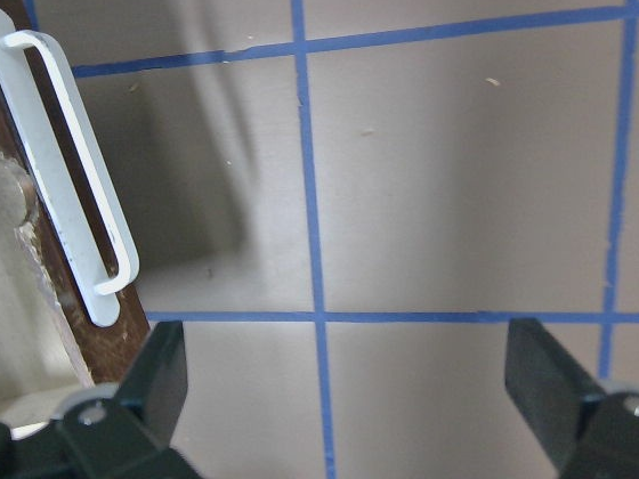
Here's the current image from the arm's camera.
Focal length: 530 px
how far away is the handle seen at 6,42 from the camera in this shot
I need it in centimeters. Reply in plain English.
In this image, the depth of the handle seen at 6,42 is roughly 29.9 centimeters.
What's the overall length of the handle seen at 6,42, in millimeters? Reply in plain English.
The maximum extent of the handle seen at 6,42 is roughly 170 millimeters.
